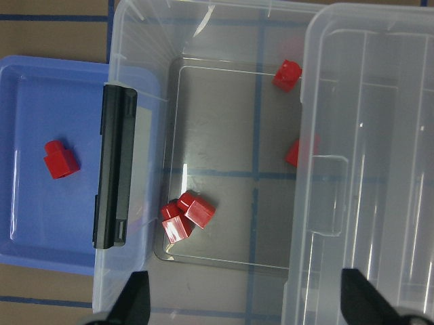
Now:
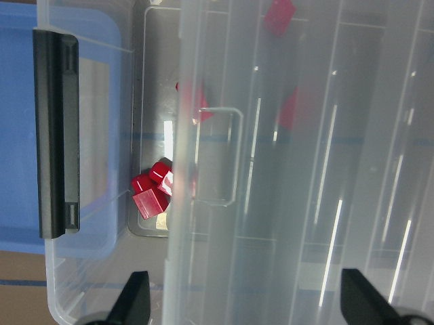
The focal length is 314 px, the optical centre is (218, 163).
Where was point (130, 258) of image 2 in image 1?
[154, 281]
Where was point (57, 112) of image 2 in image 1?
[117, 146]
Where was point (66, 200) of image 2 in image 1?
[117, 217]
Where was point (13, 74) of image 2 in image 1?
[67, 117]
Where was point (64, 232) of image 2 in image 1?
[112, 244]
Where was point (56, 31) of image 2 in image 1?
[122, 86]
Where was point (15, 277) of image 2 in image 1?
[47, 297]
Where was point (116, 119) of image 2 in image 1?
[152, 155]
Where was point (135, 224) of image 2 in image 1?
[161, 248]
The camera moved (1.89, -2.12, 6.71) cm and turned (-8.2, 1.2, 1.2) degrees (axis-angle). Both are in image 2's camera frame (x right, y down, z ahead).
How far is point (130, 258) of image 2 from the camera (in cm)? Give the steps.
In image 1: (154, 281)
Lens distortion: small
Without the rotation = (154, 281) rotated by (8.2, -1.2, -1.2) degrees = (152, 234)
Shift in y = 234 - 258 = -24 px
Pixels from centre = 234 - 163 = 71 px
Depth = (focal length * move down - pixels from centre * move ahead) / shift = (314 * (-2.12) - 71 * 6.71) / (-24) = (-665.68 - 476.41) / (-24) = -1142.09 / (-24) = 47.6 cm
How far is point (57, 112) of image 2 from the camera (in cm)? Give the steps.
In image 1: (117, 146)
Lens distortion: small
Without the rotation = (117, 146) rotated by (8.2, -1.2, -1.2) degrees = (107, 102)
Shift in x = 107 - 57 = 50 px
Pixels from centre = 107 - 218 = -111 px
Depth = (focal length * move right - pixels from centre * move ahead) / shift = (314 * 1.89 - (-111) * 6.71) / 50 = (593.46 - (-744.81)) / 50 = 1338.27 / 50 = 26.8 cm
